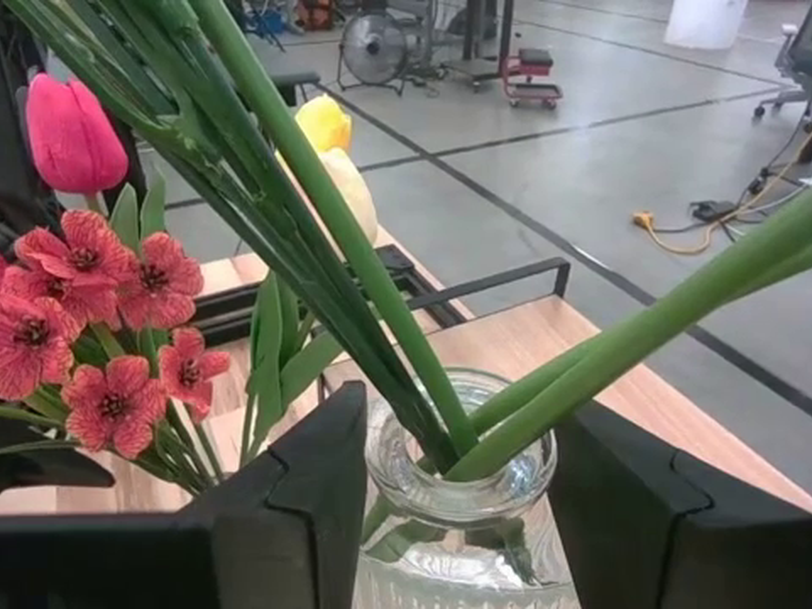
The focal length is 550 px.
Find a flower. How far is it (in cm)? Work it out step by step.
Pixel: (115, 400)
Edge pixels: (108, 364), (121, 453)
Size in pixels = sqrt((121 - 108)**2 + (453 - 364)**2) = 90 px
Actual size ~ 3.2 cm
Depth = focal length * actual size / size in pixels = 550 * 3.2 / 90 = 19.6 cm
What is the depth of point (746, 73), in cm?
443.2
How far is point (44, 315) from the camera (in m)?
0.180
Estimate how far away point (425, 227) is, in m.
2.648
